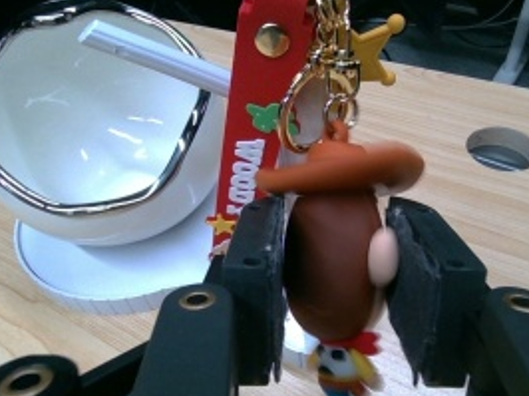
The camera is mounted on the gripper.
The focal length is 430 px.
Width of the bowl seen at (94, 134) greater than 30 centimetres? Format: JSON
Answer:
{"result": false}
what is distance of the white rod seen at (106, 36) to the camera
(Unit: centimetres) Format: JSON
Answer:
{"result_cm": 10.5}
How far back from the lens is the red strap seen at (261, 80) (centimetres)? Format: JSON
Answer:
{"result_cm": 10.4}
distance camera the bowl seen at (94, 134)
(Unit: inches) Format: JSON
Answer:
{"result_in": 11.0}
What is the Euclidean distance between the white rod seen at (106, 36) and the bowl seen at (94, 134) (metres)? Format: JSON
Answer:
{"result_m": 0.193}
